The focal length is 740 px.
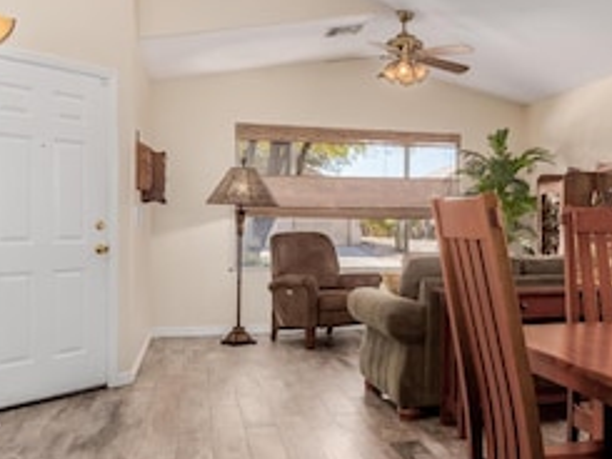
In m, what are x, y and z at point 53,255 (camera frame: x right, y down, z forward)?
(-1.51, 0.16, 4.95)

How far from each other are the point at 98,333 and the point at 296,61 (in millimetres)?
3670

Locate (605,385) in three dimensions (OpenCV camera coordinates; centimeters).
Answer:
(69, 36, 160)

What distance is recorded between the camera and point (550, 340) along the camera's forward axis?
6.92 feet

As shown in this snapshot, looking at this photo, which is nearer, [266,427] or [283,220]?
[266,427]

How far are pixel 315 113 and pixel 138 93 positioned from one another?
7.22 feet

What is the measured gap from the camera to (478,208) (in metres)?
1.64

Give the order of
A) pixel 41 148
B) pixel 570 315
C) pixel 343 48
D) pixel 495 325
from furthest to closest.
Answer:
1. pixel 343 48
2. pixel 41 148
3. pixel 570 315
4. pixel 495 325

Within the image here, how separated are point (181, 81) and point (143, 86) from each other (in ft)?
3.26

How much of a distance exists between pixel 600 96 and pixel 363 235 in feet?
9.85

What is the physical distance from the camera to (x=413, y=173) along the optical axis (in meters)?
8.14

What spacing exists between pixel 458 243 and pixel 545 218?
18.9ft

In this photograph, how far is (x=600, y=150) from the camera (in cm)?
632

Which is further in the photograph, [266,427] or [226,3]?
[226,3]

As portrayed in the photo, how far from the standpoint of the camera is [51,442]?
396cm

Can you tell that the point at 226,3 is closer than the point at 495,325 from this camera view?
No

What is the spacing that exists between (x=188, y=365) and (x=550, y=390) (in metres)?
2.99

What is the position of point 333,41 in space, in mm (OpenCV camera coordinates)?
(297, -1768, 6961)

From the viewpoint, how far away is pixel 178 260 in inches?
297

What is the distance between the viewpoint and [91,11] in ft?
16.8

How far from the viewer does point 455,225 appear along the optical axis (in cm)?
179

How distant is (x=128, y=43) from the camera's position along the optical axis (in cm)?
537

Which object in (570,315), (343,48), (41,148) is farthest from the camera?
(343,48)
